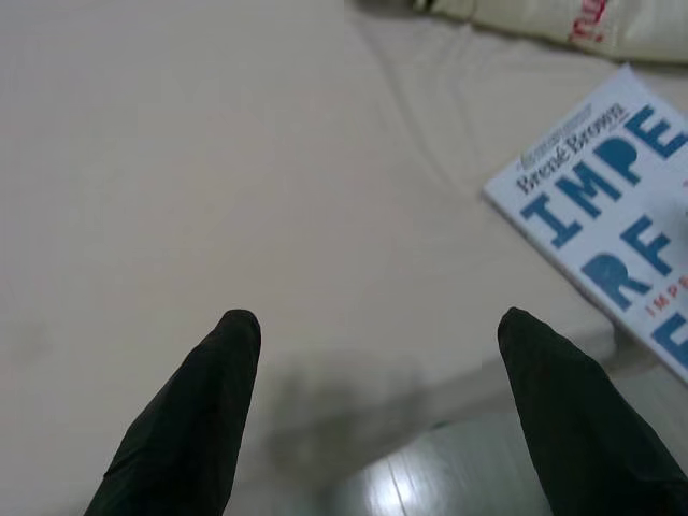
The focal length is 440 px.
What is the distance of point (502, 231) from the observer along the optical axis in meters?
0.334

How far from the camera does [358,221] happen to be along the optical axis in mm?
345

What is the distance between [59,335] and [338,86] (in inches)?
12.24

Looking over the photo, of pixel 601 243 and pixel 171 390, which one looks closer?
pixel 171 390

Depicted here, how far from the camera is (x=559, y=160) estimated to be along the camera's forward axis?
1.108 feet

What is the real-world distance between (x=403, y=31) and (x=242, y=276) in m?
0.293

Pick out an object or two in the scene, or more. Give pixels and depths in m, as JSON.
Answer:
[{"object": "book", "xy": [602, 204], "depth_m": 0.321}]

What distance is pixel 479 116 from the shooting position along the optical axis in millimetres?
380

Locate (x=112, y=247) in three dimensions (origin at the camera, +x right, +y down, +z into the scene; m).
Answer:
(-0.188, -0.007, 0.347)

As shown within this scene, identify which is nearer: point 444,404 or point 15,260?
point 444,404

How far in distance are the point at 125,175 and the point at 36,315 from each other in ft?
0.436

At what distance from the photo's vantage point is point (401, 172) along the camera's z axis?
362 mm

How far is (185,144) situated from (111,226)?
9.6 centimetres

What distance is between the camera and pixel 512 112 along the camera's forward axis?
379 mm

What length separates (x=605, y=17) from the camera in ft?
1.226

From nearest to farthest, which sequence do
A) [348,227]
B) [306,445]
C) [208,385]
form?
[208,385], [306,445], [348,227]

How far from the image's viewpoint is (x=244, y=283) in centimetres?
33.0

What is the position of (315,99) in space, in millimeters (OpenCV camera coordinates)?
(-29, -146, 400)
